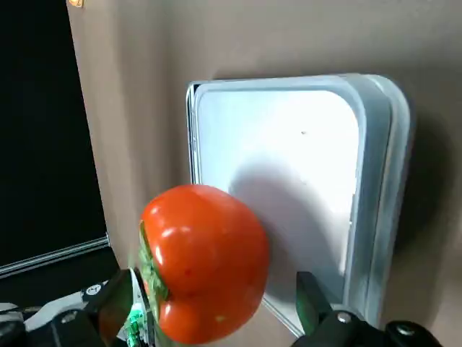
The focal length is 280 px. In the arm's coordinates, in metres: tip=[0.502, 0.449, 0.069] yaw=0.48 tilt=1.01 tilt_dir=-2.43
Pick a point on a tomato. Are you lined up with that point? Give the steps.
Tomato: at (204, 261)
Spot straight below the gripper: (216, 272)
Offset right in the image ≈ 0.010 m (measured parallel to the ground, though from here the point appears left of the landing spot)
Offset up in the image ≈ 0.017 m
Image right, in the arm's axes = (cos(yaw), sin(yaw)) = (cos(0.48), sin(0.48)) = (0.887, 0.462)
Image up, in the arm's axes = (-sin(yaw), cos(yaw)) = (-0.462, 0.887)
Move = offset right × image right + offset up × image up = 0.010 × (0.887, 0.462) + 0.017 × (-0.462, 0.887) = (0.001, 0.020) m
New position = tip + move = (0.502, 0.449) + (0.001, 0.020) = (0.503, 0.469) m
Distance to move = √(0.001² + 0.020²) = 0.02002 m
Lined up (within 0.02 m)? 0.02002 ≥ 0.02, so no
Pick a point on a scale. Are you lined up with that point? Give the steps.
Scale: at (289, 145)
Spot straight below the gripper: (216, 272)
Offset right in the image ≈ 0.014 m
Offset up in the image ≈ 0.070 m
Image right, in the arm's axes = (cos(yaw), sin(yaw)) = (cos(0.48), sin(0.48)) = (0.887, 0.462)
Image up, in the arm's axes = (-sin(yaw), cos(yaw)) = (-0.462, 0.887)
Move = offset right × image right + offset up × image up = 0.014 × (0.887, 0.462) + 0.070 × (-0.462, 0.887) = (-0.020, 0.069) m
New position = tip + move = (0.502, 0.449) + (-0.020, 0.069) = (0.482, 0.518) m
Distance to move = √((-0.020)² + 0.069²) = 0.072 m
Lined up (within 0.02 m)? 0.072 ≥ 0.02, so no
